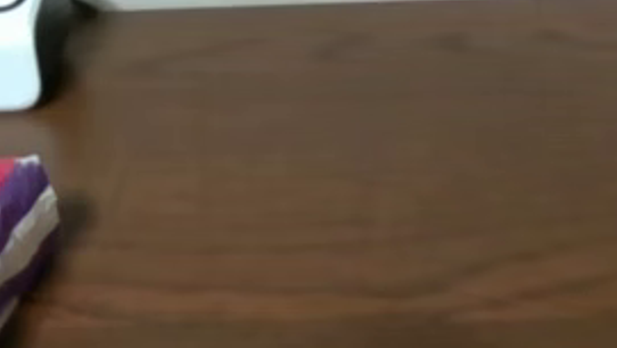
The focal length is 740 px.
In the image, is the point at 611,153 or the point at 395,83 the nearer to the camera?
the point at 611,153

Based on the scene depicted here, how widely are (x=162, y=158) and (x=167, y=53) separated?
0.13 metres

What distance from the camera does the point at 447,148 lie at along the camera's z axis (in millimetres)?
403

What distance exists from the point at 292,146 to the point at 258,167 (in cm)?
2.6

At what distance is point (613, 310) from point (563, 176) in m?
0.09

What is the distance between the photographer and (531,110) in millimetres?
427

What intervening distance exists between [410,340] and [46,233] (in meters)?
0.17

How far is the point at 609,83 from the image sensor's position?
1.473 feet

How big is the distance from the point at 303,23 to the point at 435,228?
0.804 feet

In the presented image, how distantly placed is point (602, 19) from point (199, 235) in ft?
1.11

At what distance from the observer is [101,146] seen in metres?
0.43

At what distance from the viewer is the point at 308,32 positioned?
0.53 m

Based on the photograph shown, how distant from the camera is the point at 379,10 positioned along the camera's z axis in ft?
1.82

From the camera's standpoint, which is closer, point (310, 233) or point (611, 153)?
point (310, 233)

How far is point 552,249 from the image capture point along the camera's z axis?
33.5 cm

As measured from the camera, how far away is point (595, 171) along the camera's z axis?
1.239 feet

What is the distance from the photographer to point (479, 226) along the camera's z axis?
34.9 centimetres

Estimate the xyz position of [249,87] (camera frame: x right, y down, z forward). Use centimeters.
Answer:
(-3.8, -5.6, 47.1)

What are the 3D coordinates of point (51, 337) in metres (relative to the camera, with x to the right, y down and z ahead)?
(-0.107, 0.068, 0.311)

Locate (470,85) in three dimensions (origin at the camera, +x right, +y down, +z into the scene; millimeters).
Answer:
(100, -56, 457)

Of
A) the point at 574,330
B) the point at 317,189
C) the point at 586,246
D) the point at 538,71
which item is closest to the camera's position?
the point at 574,330

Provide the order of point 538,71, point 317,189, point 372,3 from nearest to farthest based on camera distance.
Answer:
point 317,189, point 538,71, point 372,3

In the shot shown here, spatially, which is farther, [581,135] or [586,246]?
[581,135]
